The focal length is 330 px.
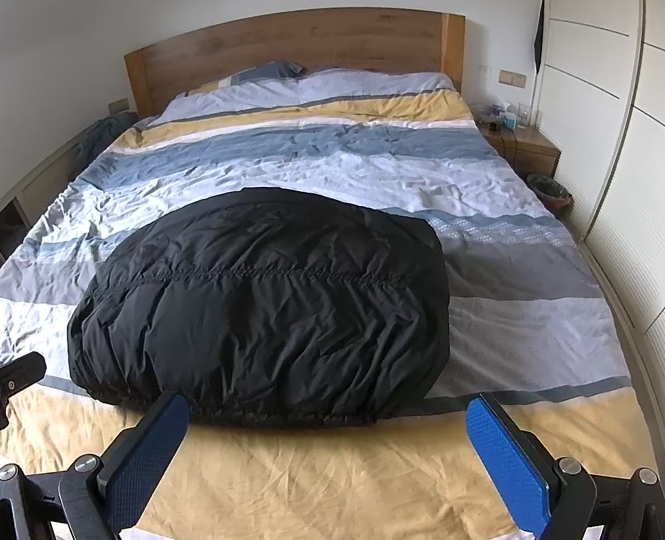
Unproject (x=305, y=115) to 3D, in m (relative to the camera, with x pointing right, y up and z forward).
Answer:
(-0.110, 0.653, 1.268)

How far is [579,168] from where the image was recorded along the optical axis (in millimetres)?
1213

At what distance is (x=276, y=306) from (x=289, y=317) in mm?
21

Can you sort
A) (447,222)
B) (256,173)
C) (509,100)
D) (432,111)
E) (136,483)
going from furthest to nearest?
(509,100) > (432,111) > (256,173) > (447,222) > (136,483)

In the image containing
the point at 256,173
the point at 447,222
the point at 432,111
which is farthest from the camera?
the point at 432,111

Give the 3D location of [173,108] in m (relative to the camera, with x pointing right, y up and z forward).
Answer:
(-0.806, 0.852, 1.401)

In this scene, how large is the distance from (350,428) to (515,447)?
0.334 meters

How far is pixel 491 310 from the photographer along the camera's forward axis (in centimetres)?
49.8

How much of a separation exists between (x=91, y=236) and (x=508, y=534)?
1108mm

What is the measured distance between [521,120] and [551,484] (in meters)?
2.001

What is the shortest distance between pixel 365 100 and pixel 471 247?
0.964 meters

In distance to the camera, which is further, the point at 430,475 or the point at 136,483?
the point at 430,475

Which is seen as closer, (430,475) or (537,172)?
(430,475)

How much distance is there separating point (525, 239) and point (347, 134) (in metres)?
0.724

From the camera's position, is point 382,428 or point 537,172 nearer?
point 382,428

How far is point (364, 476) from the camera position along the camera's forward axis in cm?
32.5

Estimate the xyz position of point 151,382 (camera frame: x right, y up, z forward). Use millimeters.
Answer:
(-215, -129, 329)

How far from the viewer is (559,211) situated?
4.472 ft

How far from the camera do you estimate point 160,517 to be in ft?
0.906

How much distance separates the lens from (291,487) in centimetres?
31.7

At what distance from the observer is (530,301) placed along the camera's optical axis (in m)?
0.508

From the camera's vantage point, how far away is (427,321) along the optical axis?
36.0 cm

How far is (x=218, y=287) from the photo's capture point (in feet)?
1.215
